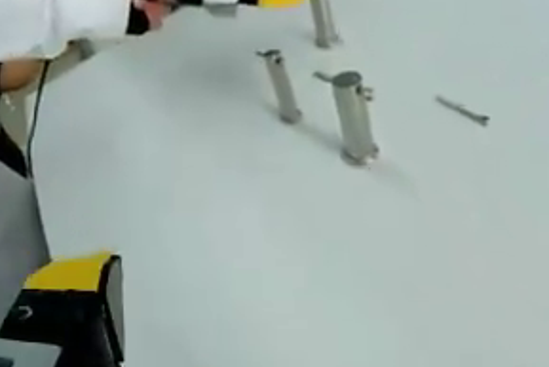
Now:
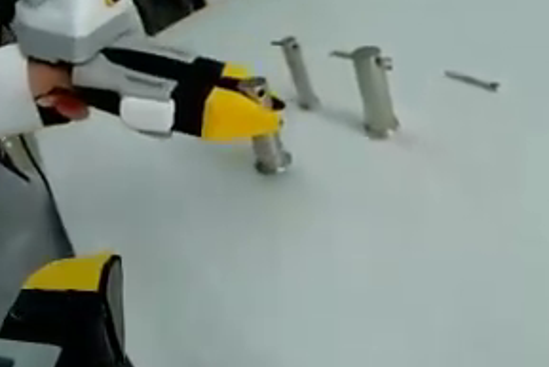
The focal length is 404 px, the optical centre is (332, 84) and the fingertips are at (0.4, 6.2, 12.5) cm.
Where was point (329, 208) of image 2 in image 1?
[310, 229]
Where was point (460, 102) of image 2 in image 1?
[446, 133]
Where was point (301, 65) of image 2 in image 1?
[284, 78]
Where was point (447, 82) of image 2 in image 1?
[436, 109]
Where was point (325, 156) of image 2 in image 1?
[305, 179]
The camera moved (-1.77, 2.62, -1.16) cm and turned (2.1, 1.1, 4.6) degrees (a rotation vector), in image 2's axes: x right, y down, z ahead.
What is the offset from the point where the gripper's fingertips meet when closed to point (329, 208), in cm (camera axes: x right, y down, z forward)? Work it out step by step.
In image 1: (310, 229)
Lens distortion: too large to triangulate
Estimated depth ≈ 24.2 cm
Right of the camera ≈ -0.2 cm
Down from the camera ≈ 7.6 cm
Offset = (right, down, depth) − fingertips = (-0.2, 7.6, 24.2) − (0.4, 6.2, 12.5) = (-0.6, 1.4, 11.7) cm
Would closing now pinch that exact spot? no
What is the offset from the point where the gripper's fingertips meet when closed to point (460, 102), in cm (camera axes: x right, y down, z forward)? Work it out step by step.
In image 1: (446, 133)
Lens distortion: small
Without the rotation = (446, 133) rotated by (-2.1, -1.1, -4.6) degrees = (442, 139)
Disparity in y = 139 − 102 = 37 px
Pixels from centre = 139 − 84 = 55 px
Depth = (focal length × move down − pixels from centre × move ahead) ÷ disparity = (404 × 2.62 − 55 × (-1.16)) ÷ 37 = (1058.48 − (-63.8)) ÷ 37 = 1122.28 ÷ 37 = 30.3 cm
Right of the camera ≈ 9.9 cm
Down from the camera ≈ 1.4 cm
Offset = (right, down, depth) − fingertips = (9.9, 1.4, 30.3) − (0.4, 6.2, 12.5) = (9.5, -4.8, 17.8) cm
Would closing now pinch that exact spot? no
